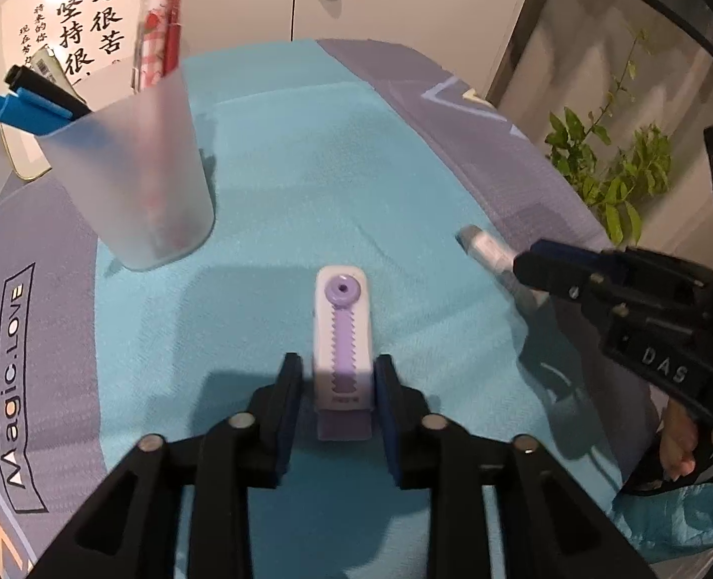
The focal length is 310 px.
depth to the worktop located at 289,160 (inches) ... 7.5
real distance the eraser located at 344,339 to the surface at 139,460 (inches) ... 3.3
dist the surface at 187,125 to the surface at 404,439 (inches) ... 5.4
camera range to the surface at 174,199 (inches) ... 4.5
